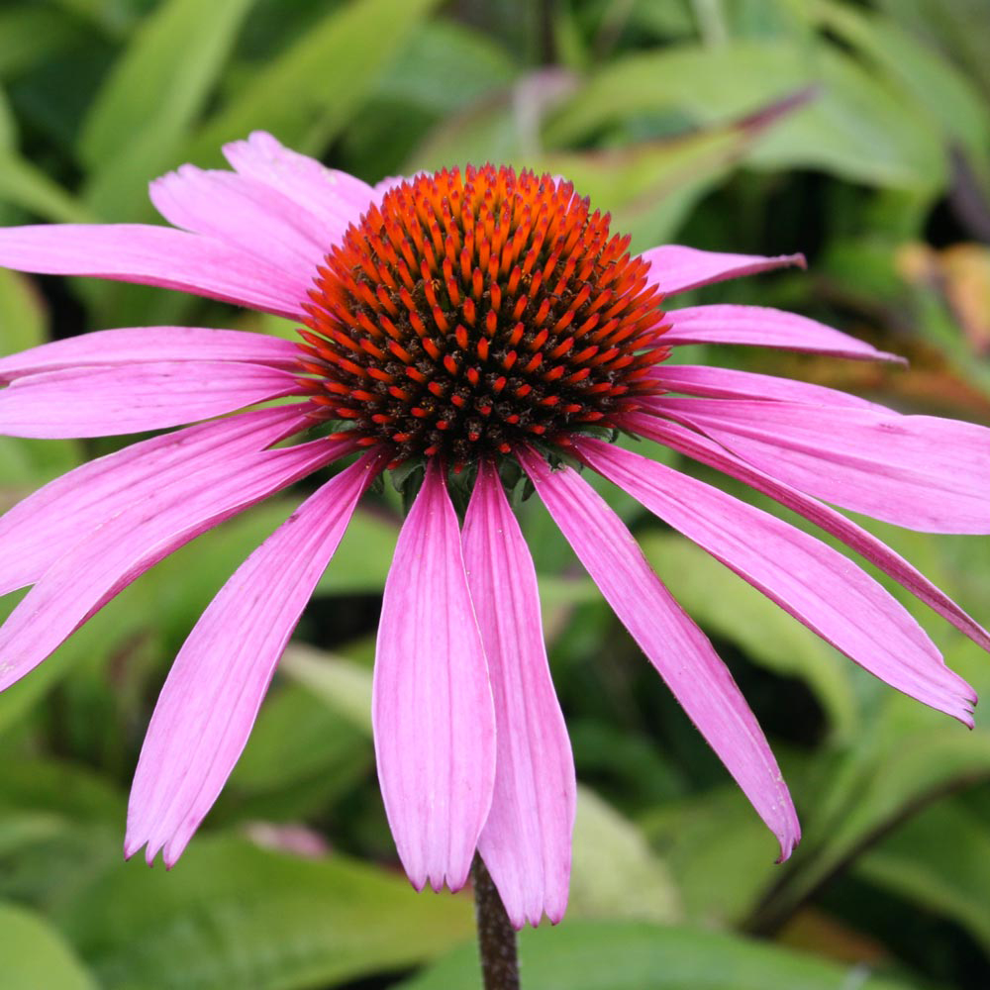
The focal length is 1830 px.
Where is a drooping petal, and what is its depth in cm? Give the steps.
Position in the image: (519, 717)
Edge pixels: (487, 463), (539, 919)
Size in the image = sqrt((539 - 487)^2 + (919 - 463)^2) = 459 px
Physical size ≈ 4.0 cm
Depth = focal length * physical size / size in the image = 1830 * 4.0 / 459 = 15.9 cm
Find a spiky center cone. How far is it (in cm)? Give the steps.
Position in the image: (479, 317)
Edge pixels: (304, 338), (657, 299)
Size in the image = sqrt((657 - 304)^2 + (338 - 299)^2) = 355 px
Physical size ≈ 3.7 cm
Depth = focal length * physical size / size in the image = 1830 * 3.7 / 355 = 19.1 cm
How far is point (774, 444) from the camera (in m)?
0.183
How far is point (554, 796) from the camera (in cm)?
15.5
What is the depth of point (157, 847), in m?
0.155
